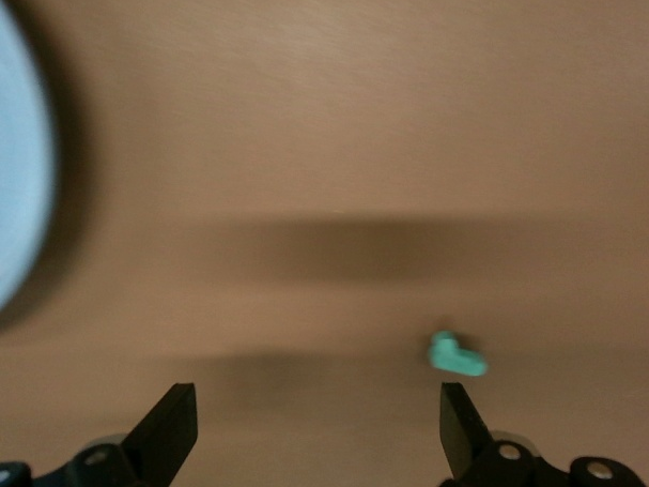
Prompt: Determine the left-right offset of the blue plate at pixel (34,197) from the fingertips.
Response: 11.1 centimeters left.

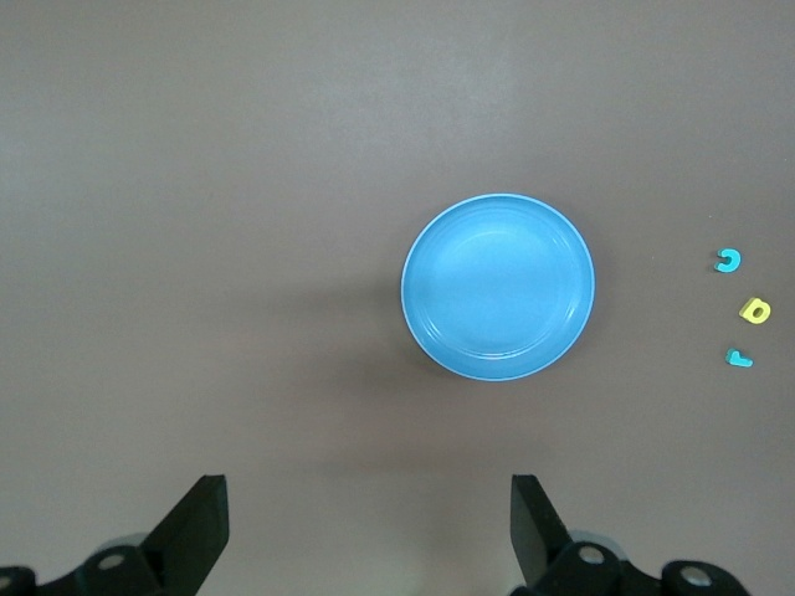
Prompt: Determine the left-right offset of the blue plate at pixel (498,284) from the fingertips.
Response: 11.3 centimeters right.

